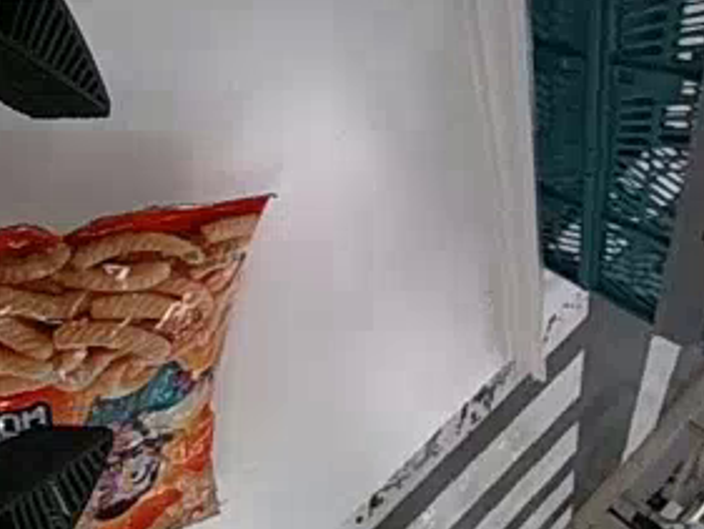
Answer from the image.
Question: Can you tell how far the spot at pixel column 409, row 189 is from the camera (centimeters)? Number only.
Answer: 35.9

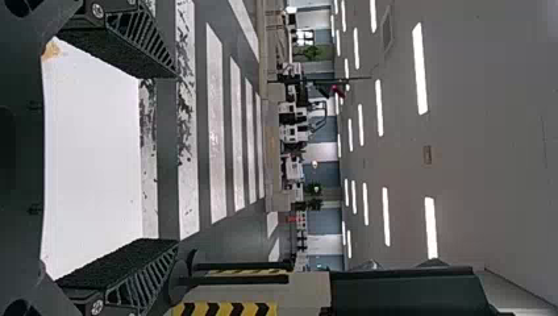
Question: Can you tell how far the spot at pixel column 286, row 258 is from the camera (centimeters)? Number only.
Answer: 1045.4

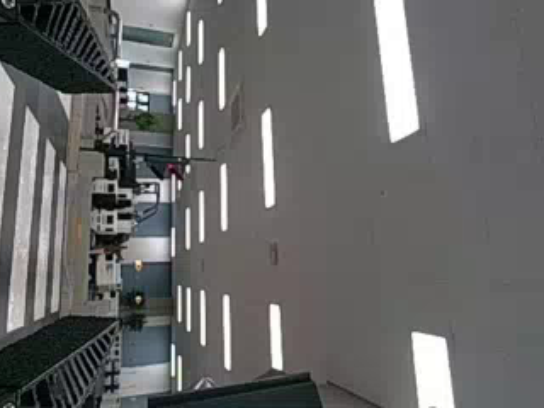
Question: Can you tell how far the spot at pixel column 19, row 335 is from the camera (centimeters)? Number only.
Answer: 366.9

